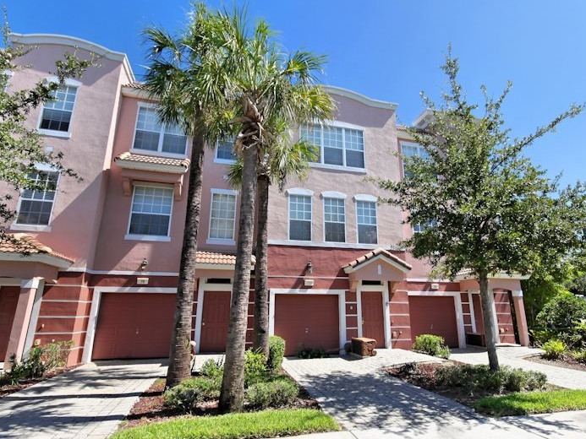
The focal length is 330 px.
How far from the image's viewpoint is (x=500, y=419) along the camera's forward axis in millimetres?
6362

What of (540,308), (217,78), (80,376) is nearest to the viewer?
(217,78)

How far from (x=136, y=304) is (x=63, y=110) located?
28.2 ft

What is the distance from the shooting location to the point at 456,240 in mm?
9218

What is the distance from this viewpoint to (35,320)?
12.2 m

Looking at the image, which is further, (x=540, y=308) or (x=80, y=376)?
(x=540, y=308)

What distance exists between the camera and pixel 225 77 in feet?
25.2

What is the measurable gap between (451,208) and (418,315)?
8608 millimetres

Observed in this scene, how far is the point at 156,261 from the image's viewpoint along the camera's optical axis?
13.9 metres

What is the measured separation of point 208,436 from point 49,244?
1089cm

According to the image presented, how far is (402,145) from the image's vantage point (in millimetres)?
18187

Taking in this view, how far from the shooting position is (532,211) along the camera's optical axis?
8136 millimetres

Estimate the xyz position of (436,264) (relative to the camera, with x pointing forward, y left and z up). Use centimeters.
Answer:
(1058, -466, -146)

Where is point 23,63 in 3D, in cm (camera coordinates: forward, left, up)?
(1416, 1087, 631)

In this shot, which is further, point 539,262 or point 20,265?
point 20,265

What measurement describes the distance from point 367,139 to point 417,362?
1076 centimetres

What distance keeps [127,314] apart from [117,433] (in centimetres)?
855

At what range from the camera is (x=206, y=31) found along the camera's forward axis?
9.27 m

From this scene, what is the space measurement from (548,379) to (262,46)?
481 inches

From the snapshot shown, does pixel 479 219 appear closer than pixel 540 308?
Yes

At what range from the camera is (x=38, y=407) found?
767 centimetres

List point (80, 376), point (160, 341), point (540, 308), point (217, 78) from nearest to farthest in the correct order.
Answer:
point (217, 78) → point (80, 376) → point (160, 341) → point (540, 308)

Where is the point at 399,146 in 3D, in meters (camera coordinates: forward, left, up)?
(18.11, -5.88, 4.03)
